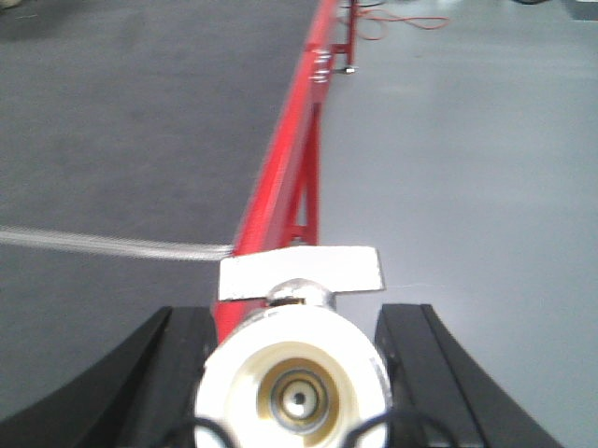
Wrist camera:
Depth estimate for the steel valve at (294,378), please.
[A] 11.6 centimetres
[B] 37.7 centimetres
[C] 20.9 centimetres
A
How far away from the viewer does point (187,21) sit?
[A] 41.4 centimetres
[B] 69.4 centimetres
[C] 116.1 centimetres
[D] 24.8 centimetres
C
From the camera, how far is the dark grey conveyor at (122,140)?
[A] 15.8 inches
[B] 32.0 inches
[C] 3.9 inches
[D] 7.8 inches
B
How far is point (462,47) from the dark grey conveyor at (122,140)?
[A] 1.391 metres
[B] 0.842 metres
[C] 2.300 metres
C
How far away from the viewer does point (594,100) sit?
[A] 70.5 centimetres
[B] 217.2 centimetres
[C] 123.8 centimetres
B
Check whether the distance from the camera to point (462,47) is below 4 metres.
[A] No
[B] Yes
B
